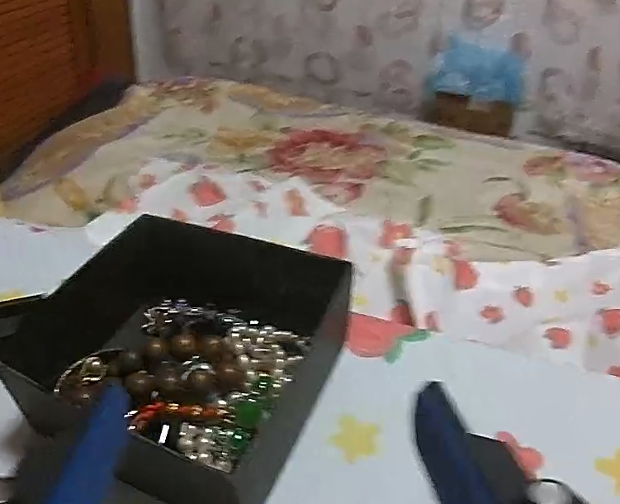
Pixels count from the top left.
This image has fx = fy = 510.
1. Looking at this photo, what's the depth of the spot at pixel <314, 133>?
1235 millimeters
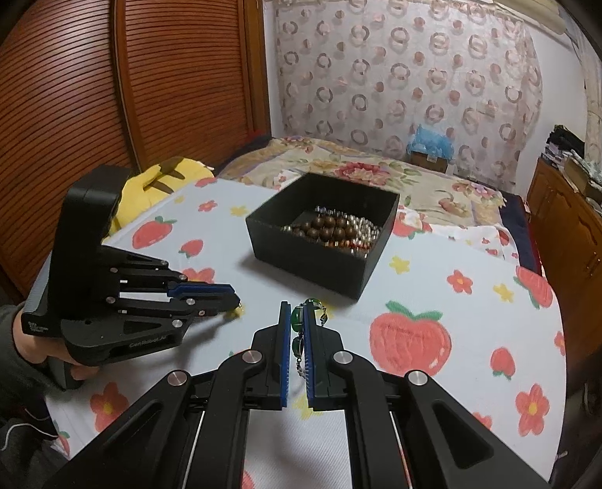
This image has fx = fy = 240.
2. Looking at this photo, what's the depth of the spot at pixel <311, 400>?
66 millimeters
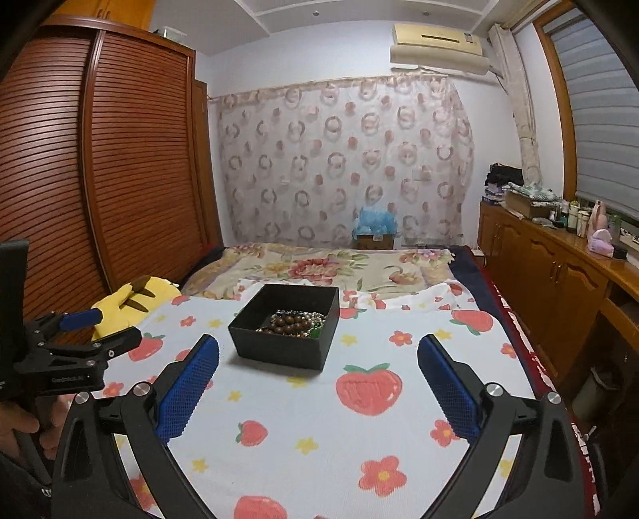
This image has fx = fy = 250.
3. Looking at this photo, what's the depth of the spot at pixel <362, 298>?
832 millimeters
